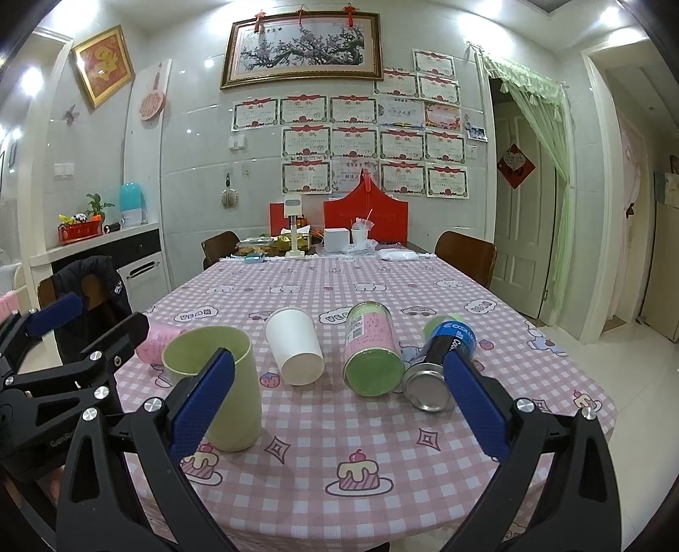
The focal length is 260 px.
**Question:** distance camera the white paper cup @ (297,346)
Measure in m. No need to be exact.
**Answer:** 0.3 m

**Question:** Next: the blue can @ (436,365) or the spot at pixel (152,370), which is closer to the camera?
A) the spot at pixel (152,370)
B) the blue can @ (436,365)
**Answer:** B

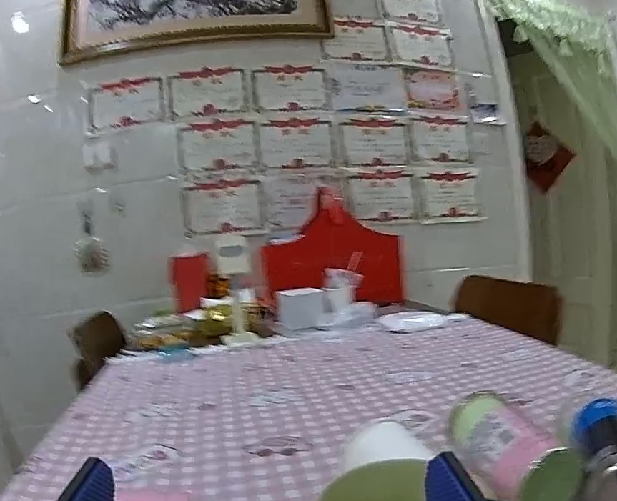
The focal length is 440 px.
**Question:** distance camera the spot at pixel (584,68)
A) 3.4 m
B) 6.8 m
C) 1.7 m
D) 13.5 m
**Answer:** C

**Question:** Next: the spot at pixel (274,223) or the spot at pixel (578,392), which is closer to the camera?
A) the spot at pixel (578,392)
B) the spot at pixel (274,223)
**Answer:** A

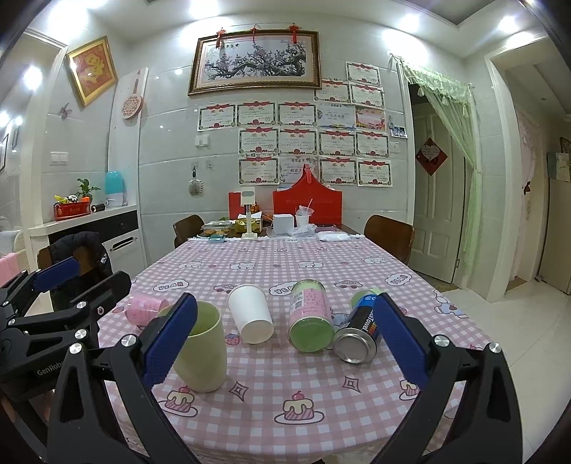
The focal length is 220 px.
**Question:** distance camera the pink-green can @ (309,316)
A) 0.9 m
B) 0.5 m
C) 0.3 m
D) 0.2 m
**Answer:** C

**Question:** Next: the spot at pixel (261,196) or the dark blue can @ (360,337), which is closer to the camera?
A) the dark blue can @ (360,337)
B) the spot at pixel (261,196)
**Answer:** A

